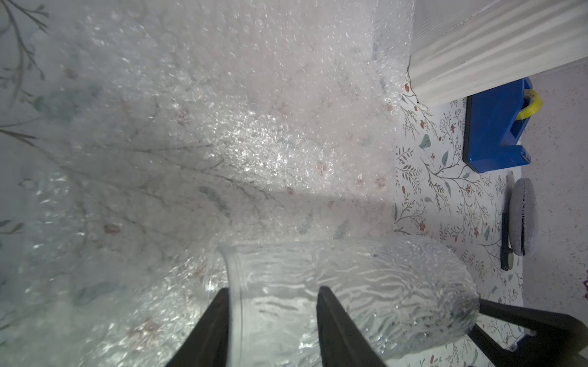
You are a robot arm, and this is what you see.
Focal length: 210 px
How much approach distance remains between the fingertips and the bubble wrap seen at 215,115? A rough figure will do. 9 cm
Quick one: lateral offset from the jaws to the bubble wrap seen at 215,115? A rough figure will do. 5 cm left
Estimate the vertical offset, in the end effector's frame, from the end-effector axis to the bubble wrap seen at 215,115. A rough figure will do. 6 cm up
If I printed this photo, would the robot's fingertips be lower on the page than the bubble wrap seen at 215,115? yes
